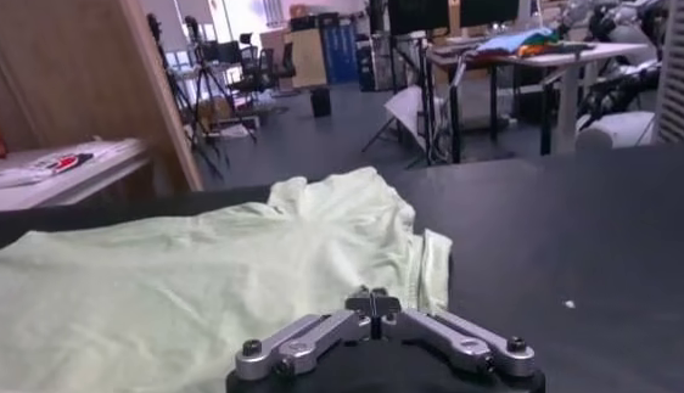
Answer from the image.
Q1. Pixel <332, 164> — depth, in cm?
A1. roughly 331.0 cm

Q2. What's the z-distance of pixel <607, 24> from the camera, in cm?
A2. roughly 211.1 cm

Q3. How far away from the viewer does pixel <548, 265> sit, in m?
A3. roughly 0.324 m

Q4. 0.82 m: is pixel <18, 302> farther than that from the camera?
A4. no

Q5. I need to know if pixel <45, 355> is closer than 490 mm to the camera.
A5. yes

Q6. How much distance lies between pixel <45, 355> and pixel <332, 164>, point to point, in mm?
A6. roughly 3024 mm

